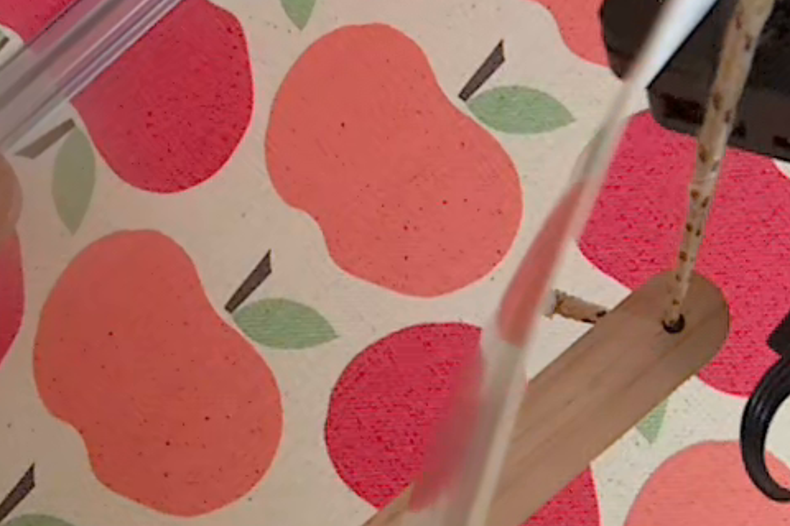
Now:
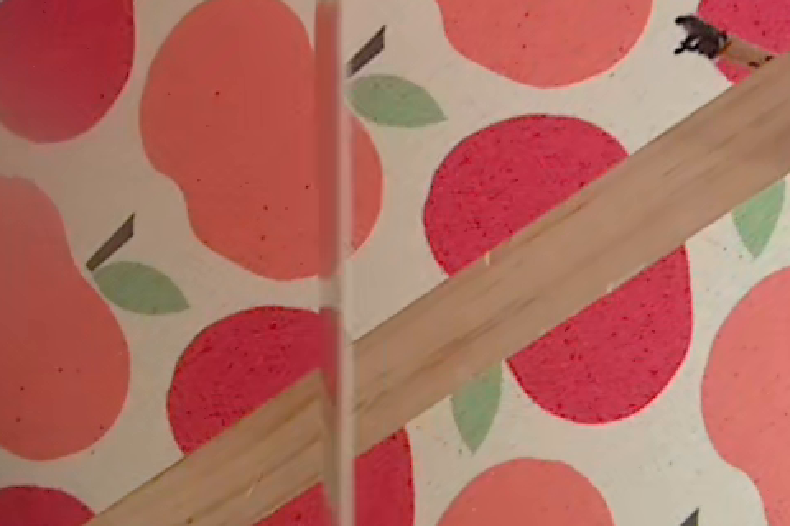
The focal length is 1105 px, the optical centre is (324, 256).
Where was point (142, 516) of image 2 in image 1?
out of view
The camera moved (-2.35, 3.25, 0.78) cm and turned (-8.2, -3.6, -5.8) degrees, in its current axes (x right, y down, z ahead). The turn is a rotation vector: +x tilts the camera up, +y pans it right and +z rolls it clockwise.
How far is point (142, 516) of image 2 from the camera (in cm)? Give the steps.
Same point in image 1: out of view, so can't triangulate
Estimated depth ≈ 33.7 cm
